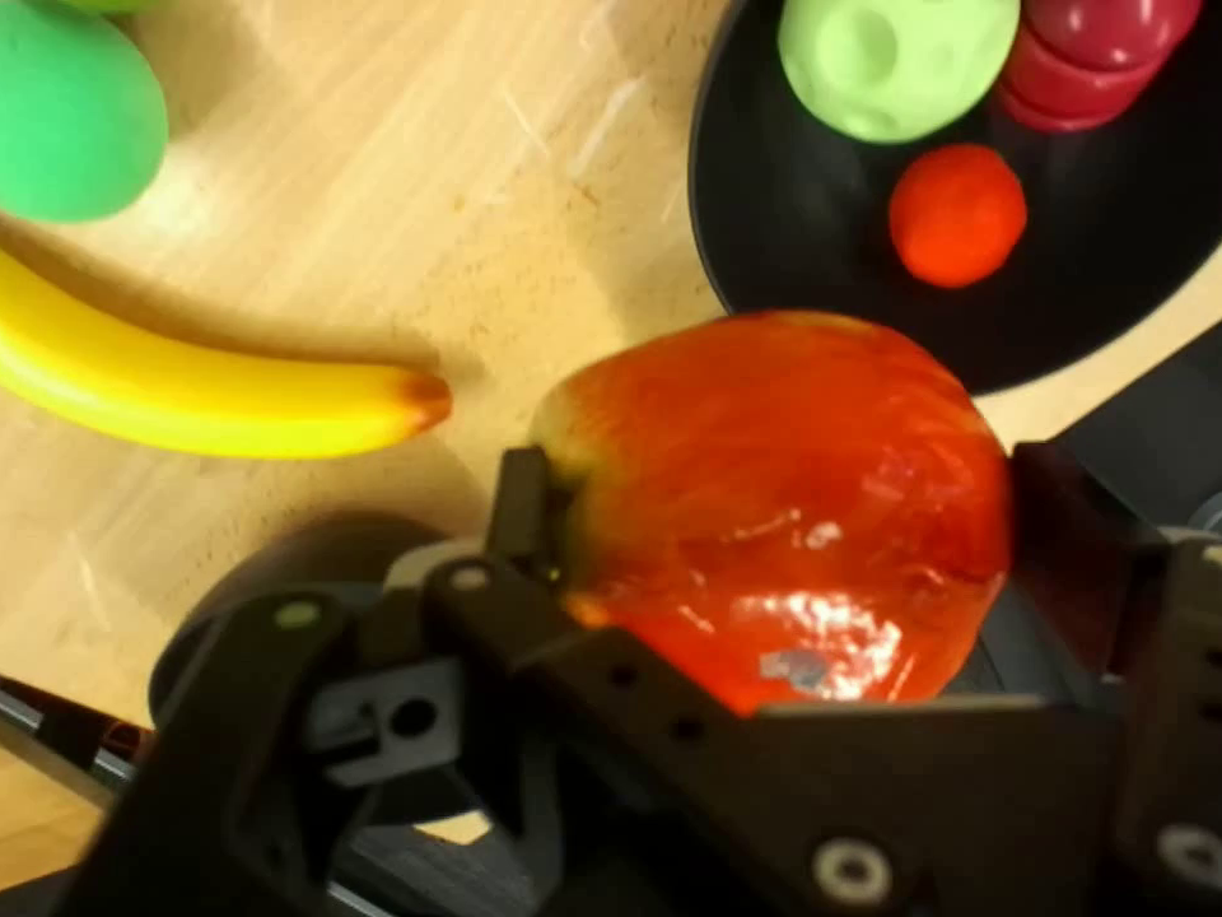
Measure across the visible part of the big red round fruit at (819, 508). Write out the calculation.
Real span ≈ 6.5 cm
Edges: (583, 526), (1009, 494)
Span in the image = √((1009 - 583)² + (526 - 494)²) = 427 px
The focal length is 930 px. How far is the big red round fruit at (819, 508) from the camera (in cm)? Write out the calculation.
Depth = focal length · real span / span in the image = 930 · 6.5 / 427 = 14.2 cm
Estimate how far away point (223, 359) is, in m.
0.339
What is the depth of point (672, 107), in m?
0.310
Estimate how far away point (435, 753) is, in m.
0.109
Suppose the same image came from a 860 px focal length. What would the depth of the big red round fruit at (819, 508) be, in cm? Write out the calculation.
Depth = focal length · real span / span in the image = 860 · 6.5 / 427 = 13.1 cm
